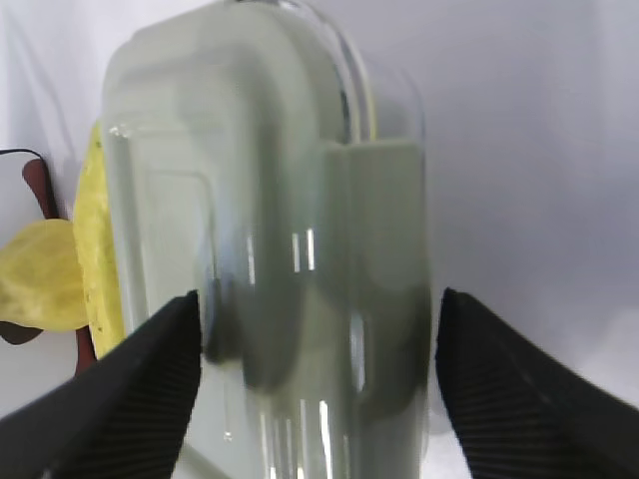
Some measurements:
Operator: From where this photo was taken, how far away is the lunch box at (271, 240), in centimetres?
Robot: 10.3
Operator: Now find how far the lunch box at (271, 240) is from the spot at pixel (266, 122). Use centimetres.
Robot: 2.4
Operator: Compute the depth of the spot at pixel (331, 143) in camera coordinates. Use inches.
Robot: 3.8
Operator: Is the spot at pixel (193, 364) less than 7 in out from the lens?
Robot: Yep
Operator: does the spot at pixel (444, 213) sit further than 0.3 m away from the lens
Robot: Nope
